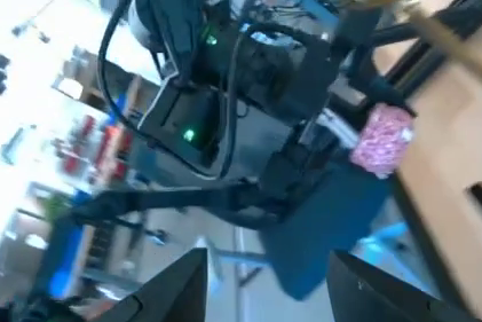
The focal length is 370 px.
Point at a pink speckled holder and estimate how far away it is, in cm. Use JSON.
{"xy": [387, 134], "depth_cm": 34.4}
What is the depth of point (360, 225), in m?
1.085
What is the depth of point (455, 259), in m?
0.453
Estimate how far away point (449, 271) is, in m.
0.455
